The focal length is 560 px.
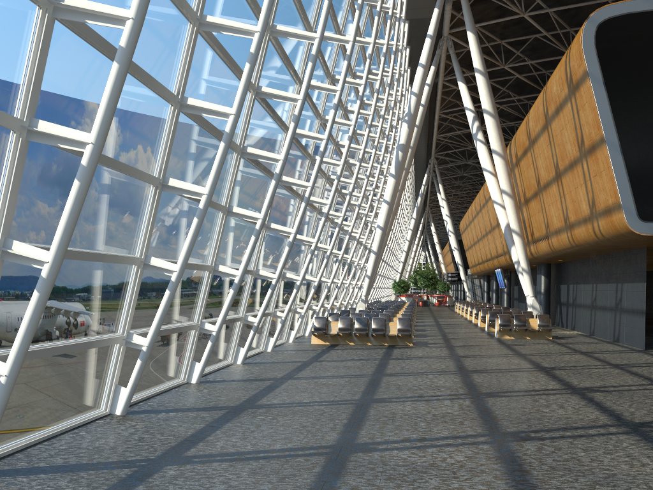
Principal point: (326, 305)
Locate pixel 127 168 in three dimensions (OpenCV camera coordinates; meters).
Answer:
(-2.43, -1.67, 6.84)

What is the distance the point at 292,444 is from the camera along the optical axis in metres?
6.46

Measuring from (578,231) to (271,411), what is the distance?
12677 millimetres

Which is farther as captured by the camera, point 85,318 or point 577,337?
point 577,337

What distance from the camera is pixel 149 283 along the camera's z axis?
835 cm

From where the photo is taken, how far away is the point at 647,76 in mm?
17268

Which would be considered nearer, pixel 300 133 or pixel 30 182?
pixel 30 182

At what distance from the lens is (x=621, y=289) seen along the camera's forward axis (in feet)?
60.8

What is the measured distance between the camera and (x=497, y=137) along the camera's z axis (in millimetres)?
23061

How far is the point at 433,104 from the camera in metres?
38.9

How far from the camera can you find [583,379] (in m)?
11.1

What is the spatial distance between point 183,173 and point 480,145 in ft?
70.5

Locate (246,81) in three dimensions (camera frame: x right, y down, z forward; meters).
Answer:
(-1.06, -2.99, 7.48)

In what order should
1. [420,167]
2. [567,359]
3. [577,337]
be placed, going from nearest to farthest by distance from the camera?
[567,359], [577,337], [420,167]

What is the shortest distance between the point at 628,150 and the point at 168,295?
1703 centimetres

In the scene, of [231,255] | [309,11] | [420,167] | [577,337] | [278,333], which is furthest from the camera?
[420,167]

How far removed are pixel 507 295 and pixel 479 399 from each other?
31.9 m

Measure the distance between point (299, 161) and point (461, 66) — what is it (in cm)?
2856

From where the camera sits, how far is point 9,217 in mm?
5166

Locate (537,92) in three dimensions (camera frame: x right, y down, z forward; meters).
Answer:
(17.08, -17.33, 45.57)

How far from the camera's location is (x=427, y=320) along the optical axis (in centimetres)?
3164

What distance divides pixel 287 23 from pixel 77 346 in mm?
7864

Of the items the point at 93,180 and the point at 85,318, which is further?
the point at 85,318
